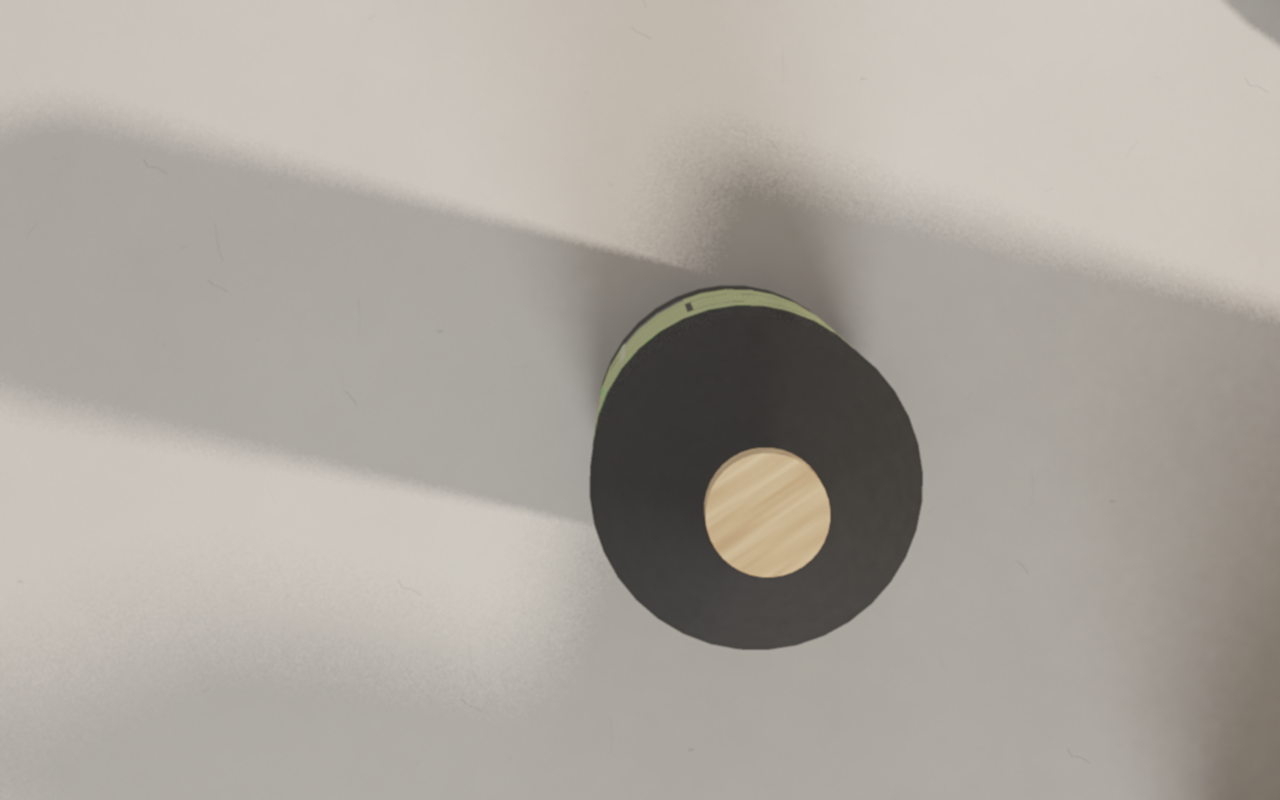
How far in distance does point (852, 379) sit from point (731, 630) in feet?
0.238

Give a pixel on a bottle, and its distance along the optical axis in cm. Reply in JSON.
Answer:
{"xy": [751, 470], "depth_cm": 83.9}

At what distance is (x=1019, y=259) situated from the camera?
1147 millimetres

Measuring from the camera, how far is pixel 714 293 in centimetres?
109.1

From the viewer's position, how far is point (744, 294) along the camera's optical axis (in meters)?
1.070

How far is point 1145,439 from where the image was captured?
45.31 inches

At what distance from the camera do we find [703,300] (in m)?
1.055

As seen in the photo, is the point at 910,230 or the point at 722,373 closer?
the point at 722,373

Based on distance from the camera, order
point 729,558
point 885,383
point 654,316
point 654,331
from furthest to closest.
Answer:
point 654,316 > point 654,331 > point 885,383 > point 729,558

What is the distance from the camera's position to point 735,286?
1.138 metres

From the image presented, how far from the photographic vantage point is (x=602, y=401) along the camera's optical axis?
1.012 meters

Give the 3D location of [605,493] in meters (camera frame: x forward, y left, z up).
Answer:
(0.910, 0.009, -0.024)

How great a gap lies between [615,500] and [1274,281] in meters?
0.330

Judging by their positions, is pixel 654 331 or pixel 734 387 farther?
pixel 654 331

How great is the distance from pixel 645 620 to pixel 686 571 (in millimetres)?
269

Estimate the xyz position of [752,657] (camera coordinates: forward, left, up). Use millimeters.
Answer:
(1156, -37, -85)

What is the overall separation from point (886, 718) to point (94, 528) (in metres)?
0.269

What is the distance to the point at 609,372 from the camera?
108.1 cm
